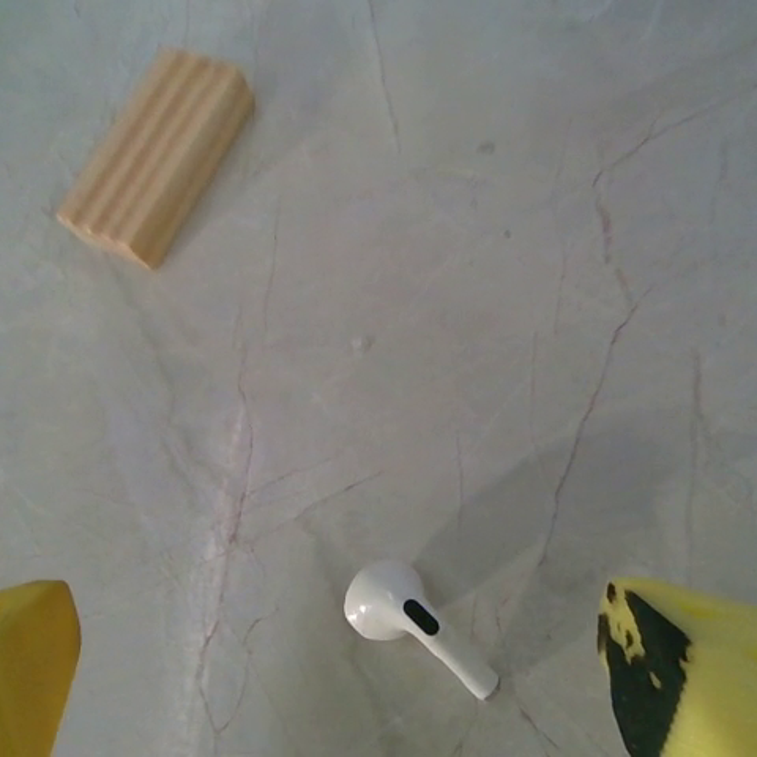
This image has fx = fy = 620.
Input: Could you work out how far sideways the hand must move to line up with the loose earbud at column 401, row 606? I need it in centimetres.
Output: 1.3 right
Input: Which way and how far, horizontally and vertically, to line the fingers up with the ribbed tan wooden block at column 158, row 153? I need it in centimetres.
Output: 4.9 left, 5.3 up
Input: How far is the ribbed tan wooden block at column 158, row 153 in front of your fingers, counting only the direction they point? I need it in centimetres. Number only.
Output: 11.3
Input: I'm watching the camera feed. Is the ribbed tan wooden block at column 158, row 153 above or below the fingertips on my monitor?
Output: above
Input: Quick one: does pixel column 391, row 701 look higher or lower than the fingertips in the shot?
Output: lower
